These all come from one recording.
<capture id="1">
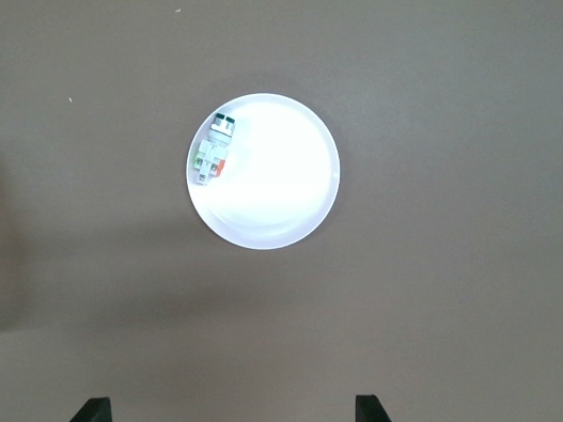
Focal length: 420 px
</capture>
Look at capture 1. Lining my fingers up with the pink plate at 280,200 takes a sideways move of 39 mm right.
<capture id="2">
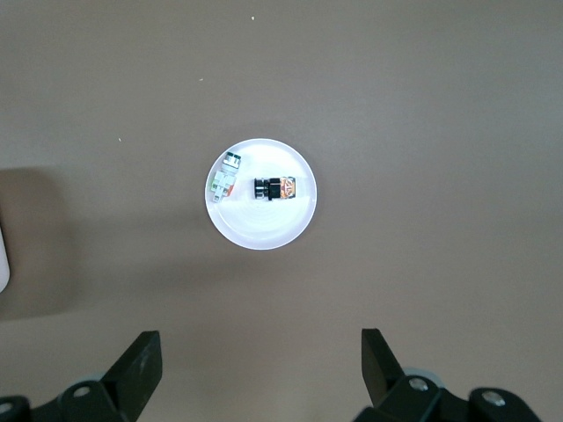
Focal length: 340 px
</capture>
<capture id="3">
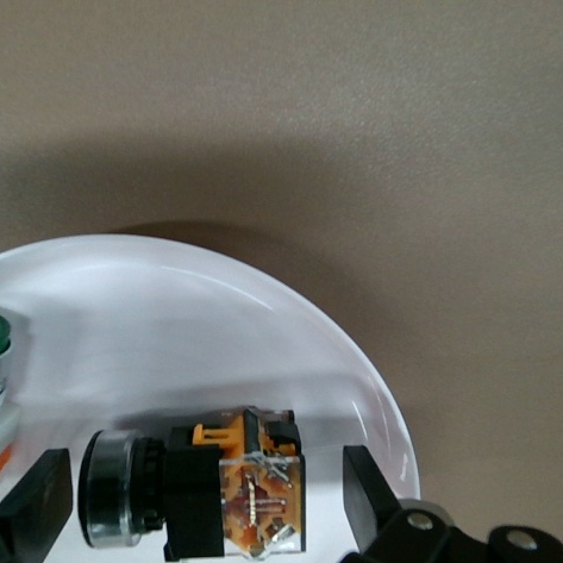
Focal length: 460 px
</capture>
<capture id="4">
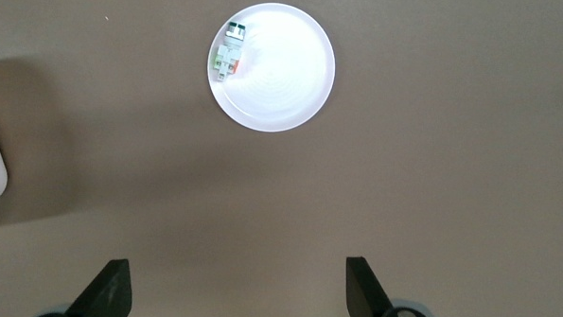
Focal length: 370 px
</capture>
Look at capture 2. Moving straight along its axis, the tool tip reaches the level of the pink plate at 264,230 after 423 mm.
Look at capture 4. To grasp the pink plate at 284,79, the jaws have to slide right.
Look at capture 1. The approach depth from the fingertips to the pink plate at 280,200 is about 365 mm.
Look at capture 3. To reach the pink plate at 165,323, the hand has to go left.
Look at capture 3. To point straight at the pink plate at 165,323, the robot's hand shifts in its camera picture up.
